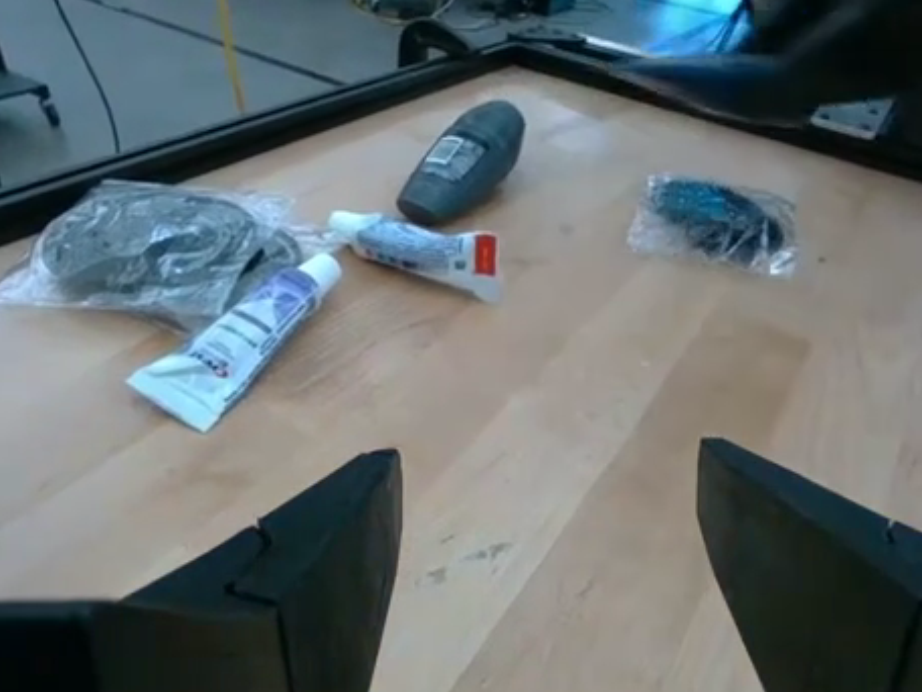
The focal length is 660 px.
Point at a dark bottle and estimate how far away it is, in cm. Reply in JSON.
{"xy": [462, 156], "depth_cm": 38.3}
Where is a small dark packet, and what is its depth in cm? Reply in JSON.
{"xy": [714, 215], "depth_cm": 40.0}
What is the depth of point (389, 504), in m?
0.094
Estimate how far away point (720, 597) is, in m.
0.208
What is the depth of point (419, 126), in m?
0.500
